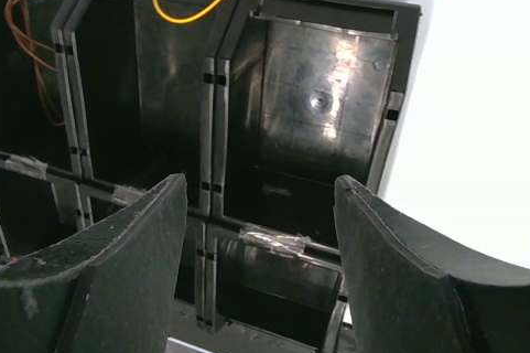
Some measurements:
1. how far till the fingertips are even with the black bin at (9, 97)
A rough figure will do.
21 cm ahead.
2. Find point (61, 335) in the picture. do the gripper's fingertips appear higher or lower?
In the picture, the gripper's fingertips appear higher than point (61, 335).
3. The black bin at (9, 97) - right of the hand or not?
no
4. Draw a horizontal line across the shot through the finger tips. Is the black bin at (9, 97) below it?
No.
